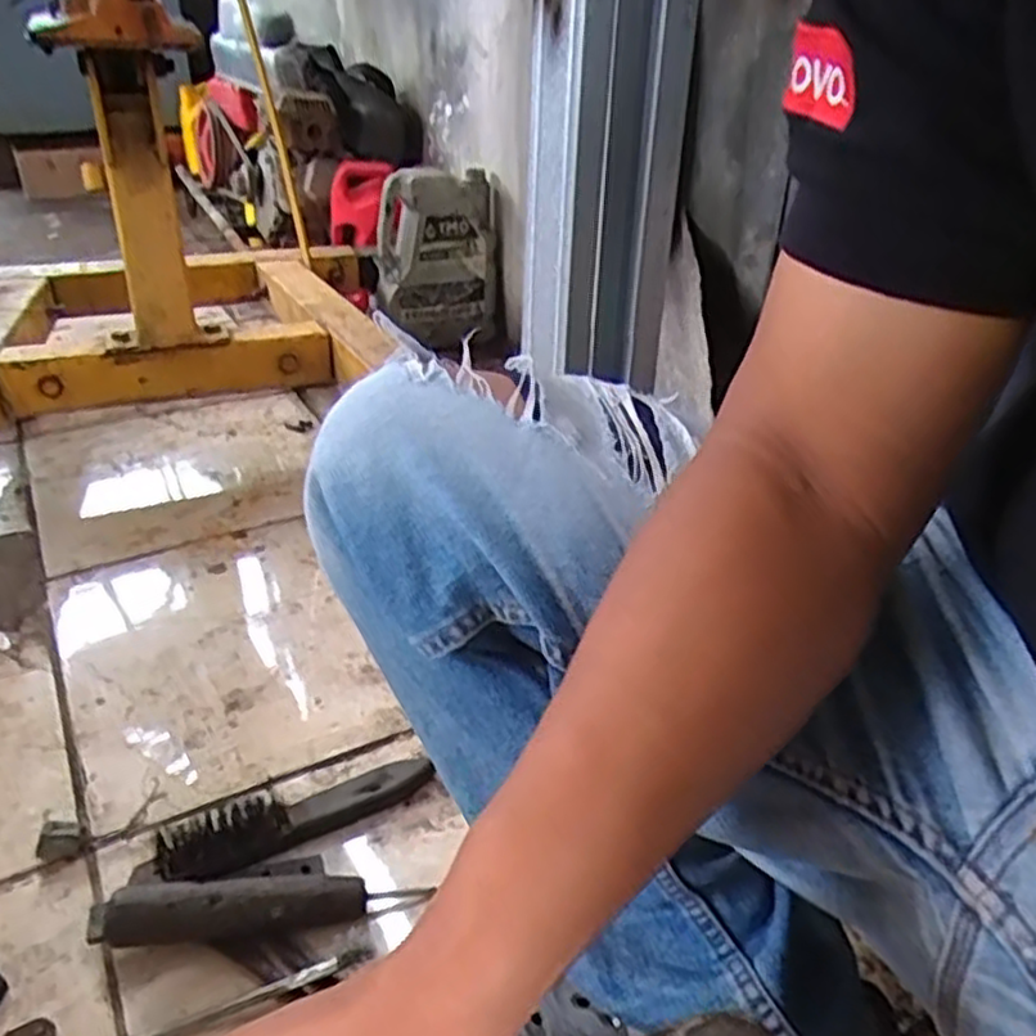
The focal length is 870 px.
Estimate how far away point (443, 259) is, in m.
1.528
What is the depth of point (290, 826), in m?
0.662
